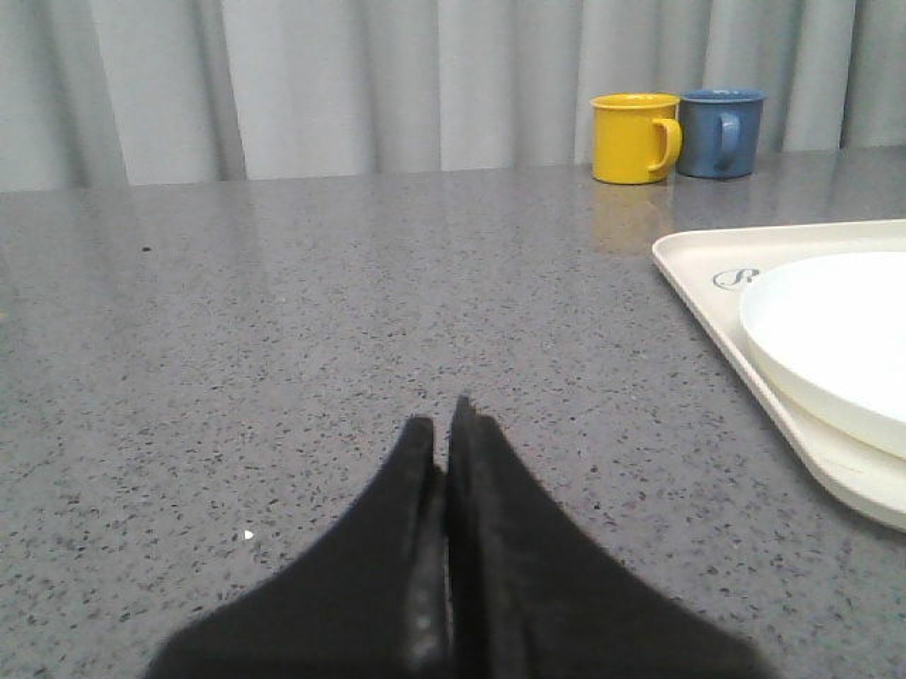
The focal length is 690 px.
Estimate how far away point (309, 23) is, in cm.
63.9
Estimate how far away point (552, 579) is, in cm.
6.9
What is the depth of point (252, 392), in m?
0.31
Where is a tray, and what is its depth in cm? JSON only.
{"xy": [709, 265], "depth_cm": 41.6}
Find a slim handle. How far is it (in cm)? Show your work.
Pixel: (728, 120)
Opposite edges: (726, 168), (730, 113)
Size in the image = √((730 - 726)² + (168 - 113)²) = 55 px
True size ≈ 4.6 cm
Distance = focal length · true size / size in the image = 690 · 4.6 / 55 = 57.7 cm
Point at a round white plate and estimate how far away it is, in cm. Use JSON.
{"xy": [823, 318], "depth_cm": 33.8}
